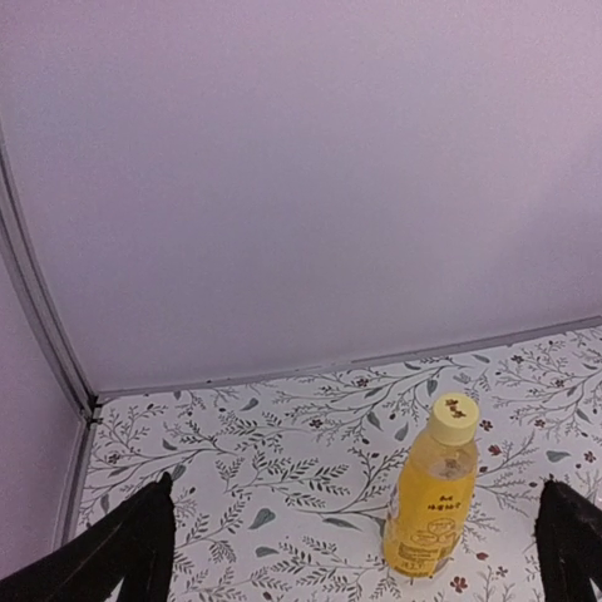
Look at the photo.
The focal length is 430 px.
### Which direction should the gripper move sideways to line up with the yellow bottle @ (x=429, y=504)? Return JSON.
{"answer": "right"}

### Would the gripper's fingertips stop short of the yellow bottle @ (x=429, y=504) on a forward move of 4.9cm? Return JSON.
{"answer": true}

